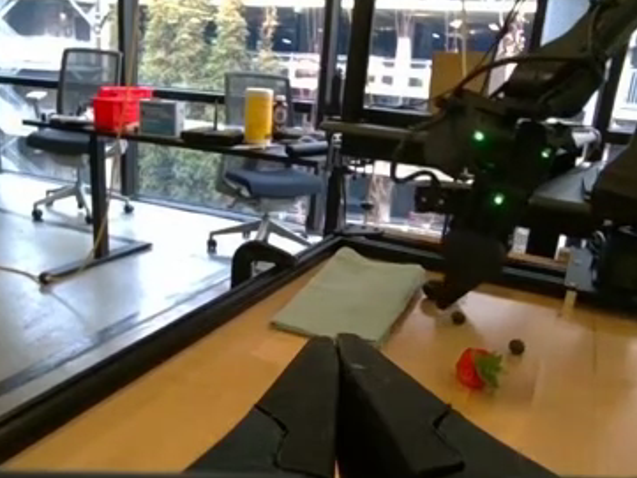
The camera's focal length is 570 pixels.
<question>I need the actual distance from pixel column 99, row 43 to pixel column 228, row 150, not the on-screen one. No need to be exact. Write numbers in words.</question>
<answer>Two hundred centimetres</answer>
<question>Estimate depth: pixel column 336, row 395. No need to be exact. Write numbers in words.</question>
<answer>Eight centimetres</answer>
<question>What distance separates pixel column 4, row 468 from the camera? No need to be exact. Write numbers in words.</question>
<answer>Thirty-two centimetres</answer>
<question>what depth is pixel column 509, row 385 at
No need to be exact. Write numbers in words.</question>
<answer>Forty-eight centimetres</answer>
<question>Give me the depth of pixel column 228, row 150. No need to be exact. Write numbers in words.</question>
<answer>One hundred ninety-seven centimetres</answer>
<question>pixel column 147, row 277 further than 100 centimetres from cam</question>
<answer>Yes</answer>
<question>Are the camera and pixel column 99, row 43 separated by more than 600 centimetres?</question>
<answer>No</answer>
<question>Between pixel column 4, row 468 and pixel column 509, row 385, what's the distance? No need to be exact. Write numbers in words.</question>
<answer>Thirty-eight centimetres</answer>
